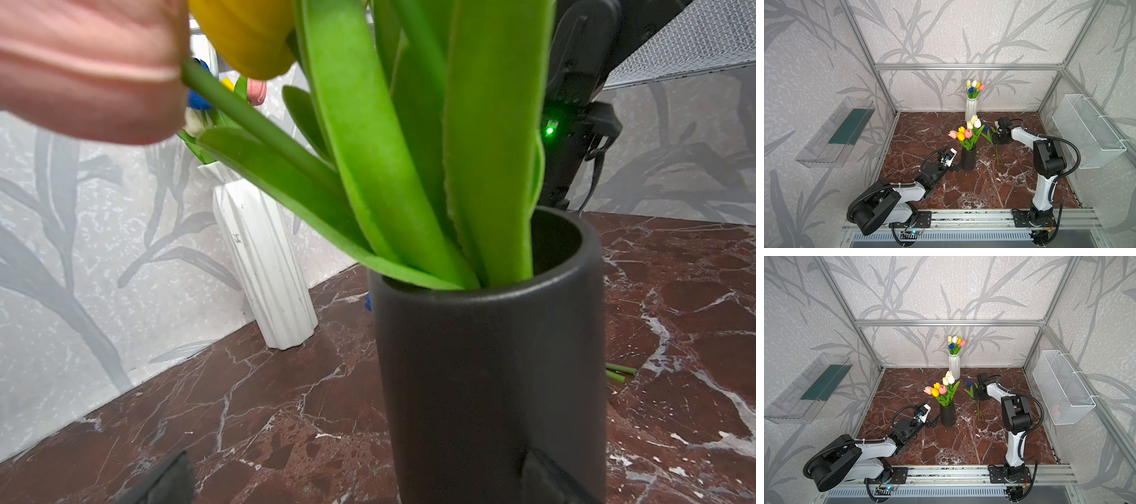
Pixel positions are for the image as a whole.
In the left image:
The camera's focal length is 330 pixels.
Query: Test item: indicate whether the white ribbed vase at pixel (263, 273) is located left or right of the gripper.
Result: Left.
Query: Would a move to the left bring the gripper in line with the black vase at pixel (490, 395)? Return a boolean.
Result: False
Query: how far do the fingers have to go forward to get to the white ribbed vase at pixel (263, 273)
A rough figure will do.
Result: 12 inches.
